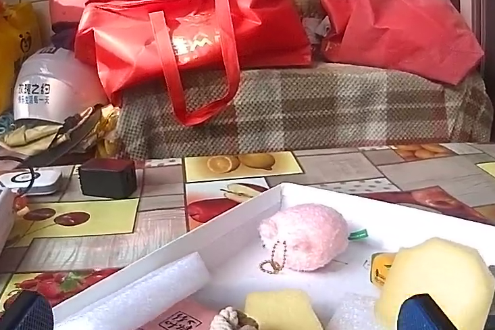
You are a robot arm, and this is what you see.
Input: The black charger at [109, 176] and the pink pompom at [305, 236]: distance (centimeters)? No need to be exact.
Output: 27 cm
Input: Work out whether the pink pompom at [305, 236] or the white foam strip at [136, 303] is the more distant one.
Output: The pink pompom
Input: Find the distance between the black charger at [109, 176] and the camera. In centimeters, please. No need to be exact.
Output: 48 cm
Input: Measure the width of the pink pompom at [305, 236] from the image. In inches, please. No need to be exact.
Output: 3 in
